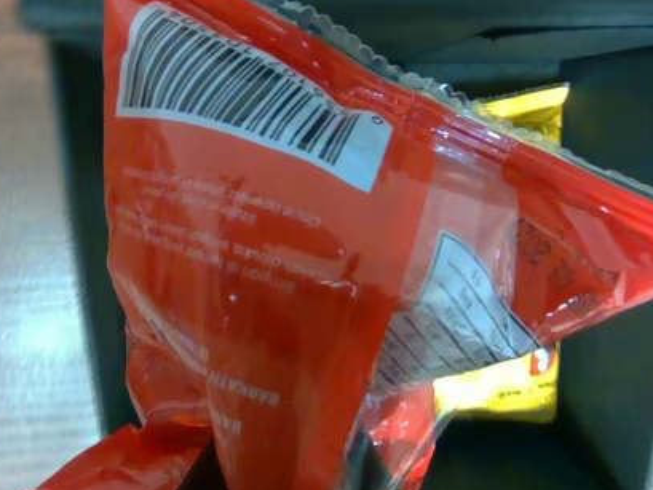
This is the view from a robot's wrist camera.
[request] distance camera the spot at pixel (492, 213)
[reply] 8.1 cm.
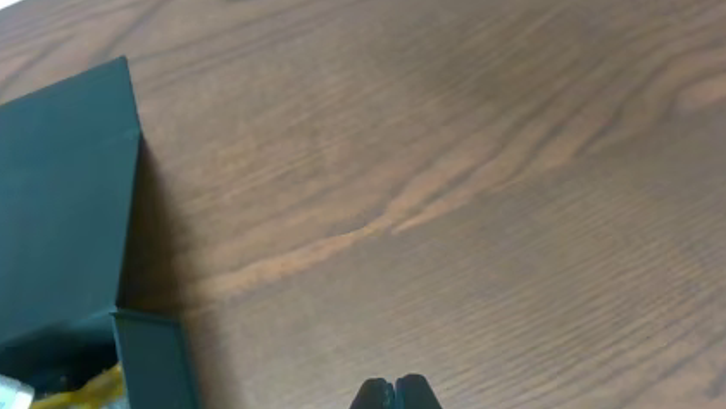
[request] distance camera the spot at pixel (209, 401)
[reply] 39.9 cm.
